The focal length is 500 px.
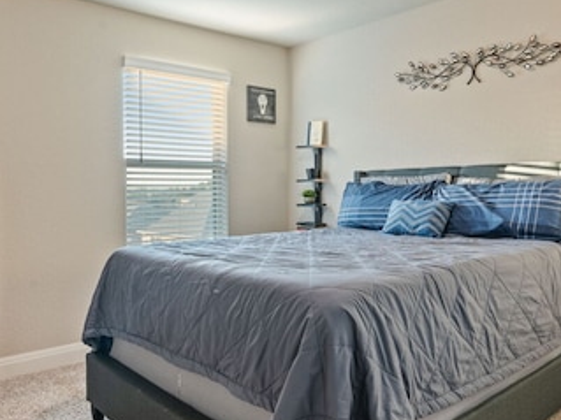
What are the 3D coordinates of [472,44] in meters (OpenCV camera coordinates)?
(1.28, -1.11, 3.33)

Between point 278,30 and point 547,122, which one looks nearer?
point 547,122

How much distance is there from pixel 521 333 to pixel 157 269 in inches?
59.3

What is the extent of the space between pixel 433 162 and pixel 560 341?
5.15 feet

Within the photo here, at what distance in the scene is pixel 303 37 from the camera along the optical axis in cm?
439

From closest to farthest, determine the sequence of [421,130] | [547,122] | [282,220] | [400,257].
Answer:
1. [400,257]
2. [547,122]
3. [421,130]
4. [282,220]

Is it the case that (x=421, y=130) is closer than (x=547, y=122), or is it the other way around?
(x=547, y=122)

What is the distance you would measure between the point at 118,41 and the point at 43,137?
0.89 metres

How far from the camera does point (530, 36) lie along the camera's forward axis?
9.95 ft

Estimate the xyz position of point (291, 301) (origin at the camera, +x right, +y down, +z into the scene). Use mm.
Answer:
(31, 266, 1501)

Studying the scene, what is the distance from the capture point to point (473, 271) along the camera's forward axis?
6.21ft

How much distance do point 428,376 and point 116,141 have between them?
110 inches

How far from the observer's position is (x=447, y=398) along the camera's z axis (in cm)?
164

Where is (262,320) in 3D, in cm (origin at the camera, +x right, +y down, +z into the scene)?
(-5, 33, 156)

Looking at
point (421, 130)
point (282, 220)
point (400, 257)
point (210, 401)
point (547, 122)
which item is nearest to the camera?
point (210, 401)

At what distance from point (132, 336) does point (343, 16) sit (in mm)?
2855

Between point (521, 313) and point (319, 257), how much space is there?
2.79 ft

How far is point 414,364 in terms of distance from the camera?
4.98 feet

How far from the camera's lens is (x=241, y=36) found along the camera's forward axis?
4.29 m

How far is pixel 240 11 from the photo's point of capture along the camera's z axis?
3667mm

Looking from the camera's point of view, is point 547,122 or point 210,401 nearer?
point 210,401

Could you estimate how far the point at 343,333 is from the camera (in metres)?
1.35

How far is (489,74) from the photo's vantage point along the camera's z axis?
3255 millimetres
